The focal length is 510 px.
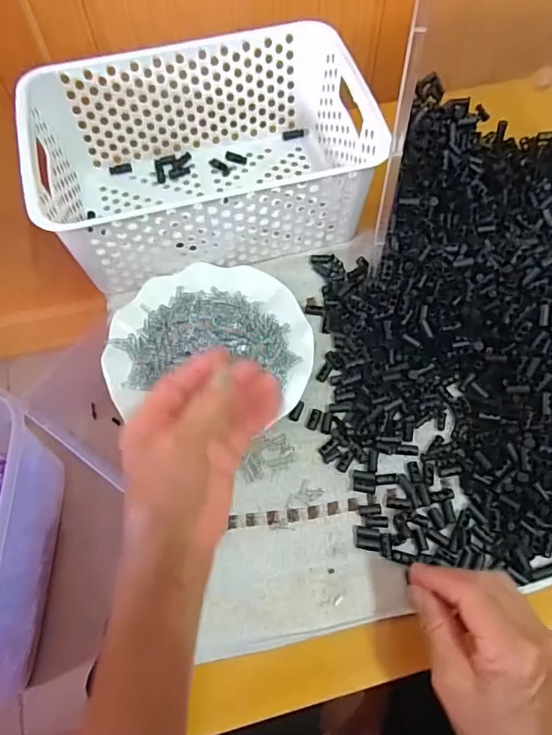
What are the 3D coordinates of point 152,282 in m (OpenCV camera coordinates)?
(-0.119, -0.081, 0.498)

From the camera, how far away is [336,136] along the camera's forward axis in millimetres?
559

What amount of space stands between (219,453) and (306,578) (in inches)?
5.43

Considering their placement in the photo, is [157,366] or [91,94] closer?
[157,366]

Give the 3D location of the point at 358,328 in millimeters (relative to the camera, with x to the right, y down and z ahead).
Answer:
(77, -35, 474)

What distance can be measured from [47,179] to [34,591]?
63.4 cm

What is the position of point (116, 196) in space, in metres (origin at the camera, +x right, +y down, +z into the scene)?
(-0.175, -0.187, 0.578)

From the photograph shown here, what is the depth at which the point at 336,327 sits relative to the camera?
0.488 meters

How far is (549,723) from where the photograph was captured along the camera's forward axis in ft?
0.887

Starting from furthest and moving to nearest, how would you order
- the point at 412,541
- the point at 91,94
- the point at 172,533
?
the point at 91,94
the point at 412,541
the point at 172,533

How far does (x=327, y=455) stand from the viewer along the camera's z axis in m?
0.432

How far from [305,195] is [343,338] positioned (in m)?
0.131

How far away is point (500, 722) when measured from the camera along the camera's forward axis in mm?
269

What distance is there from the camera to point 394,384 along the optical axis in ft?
1.500

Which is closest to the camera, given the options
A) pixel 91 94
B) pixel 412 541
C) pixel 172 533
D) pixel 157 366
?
pixel 172 533

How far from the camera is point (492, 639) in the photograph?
0.924 feet

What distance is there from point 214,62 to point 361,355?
0.335m

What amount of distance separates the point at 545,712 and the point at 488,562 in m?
0.128

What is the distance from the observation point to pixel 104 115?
0.546m

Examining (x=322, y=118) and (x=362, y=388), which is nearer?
(x=362, y=388)

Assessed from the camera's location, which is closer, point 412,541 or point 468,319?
point 412,541

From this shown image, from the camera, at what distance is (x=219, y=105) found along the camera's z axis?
568 mm

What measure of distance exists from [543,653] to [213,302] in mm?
370
